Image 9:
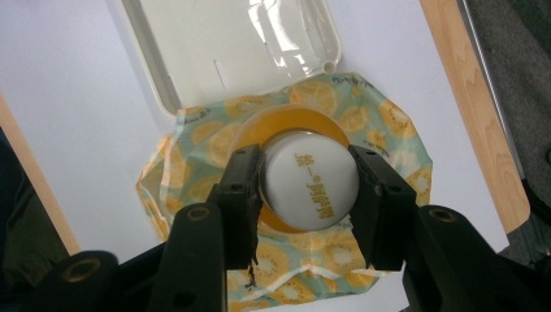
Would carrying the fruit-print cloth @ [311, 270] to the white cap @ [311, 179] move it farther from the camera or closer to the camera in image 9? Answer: closer
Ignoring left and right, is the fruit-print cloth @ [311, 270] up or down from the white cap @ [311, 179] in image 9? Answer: down
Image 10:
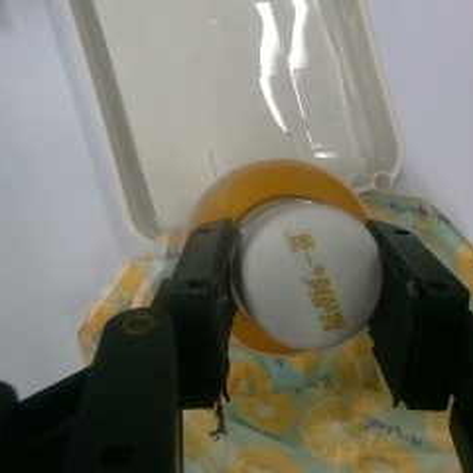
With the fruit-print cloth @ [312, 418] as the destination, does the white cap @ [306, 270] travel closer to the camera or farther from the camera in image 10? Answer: farther
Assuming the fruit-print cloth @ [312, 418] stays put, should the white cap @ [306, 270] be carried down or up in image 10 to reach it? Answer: down
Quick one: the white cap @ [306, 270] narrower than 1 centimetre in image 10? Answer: no
